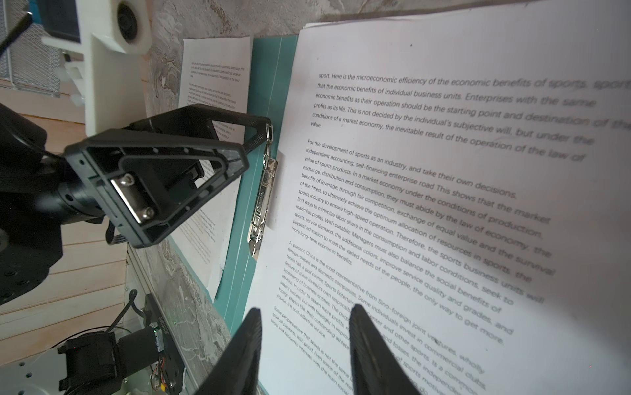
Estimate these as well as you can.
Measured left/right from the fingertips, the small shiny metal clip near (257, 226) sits 4 centimeters to the left.
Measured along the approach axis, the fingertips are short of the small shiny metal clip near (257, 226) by 12 centimeters.
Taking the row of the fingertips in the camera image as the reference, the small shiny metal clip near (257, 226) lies above it.
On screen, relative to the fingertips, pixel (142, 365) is lower.
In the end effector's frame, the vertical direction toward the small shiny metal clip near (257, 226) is down.
